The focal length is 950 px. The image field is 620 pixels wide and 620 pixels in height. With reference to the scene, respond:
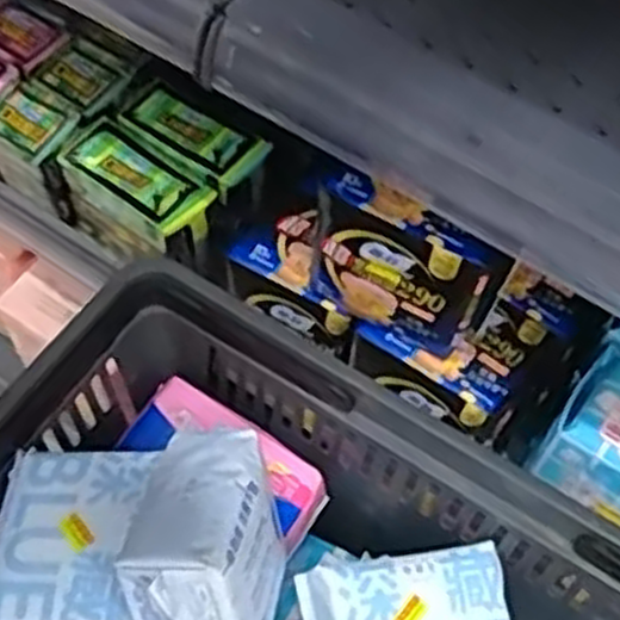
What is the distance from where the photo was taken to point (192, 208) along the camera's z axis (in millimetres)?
725

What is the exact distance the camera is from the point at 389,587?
0.518 metres

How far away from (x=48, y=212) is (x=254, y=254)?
22.2 cm

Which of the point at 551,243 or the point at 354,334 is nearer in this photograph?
the point at 551,243

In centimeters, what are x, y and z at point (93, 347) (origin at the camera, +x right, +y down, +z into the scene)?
(-13.1, 2.3, 57.7)

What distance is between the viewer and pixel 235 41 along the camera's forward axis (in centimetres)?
50.5

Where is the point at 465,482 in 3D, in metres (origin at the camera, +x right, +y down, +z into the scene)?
(0.089, 0.099, 0.547)

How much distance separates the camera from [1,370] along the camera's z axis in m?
1.115

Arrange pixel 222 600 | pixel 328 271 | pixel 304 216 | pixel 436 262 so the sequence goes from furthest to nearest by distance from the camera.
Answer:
1. pixel 304 216
2. pixel 328 271
3. pixel 436 262
4. pixel 222 600

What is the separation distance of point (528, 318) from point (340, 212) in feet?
0.577

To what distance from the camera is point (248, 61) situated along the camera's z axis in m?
0.508

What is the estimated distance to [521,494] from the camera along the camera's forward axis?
53.5 centimetres

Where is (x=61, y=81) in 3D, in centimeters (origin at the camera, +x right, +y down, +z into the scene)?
(-20.3, -18.6, 77.7)

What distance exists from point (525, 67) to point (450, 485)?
237mm

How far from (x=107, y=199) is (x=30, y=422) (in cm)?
23.3

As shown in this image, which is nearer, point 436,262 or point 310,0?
point 310,0

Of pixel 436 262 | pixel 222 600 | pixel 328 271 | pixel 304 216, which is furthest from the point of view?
pixel 304 216

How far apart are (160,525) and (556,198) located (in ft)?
0.806

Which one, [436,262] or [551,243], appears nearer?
[551,243]

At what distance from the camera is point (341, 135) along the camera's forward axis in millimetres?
504

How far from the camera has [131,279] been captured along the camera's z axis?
58.7cm

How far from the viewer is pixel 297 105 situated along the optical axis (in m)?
0.509

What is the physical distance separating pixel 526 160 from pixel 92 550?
0.291 metres
